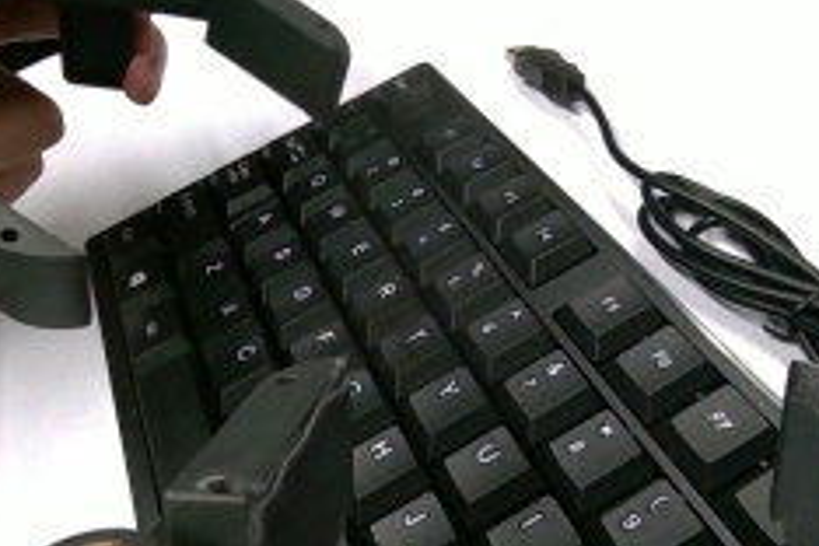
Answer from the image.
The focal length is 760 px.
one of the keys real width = 0.6 in
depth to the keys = 6.4 in
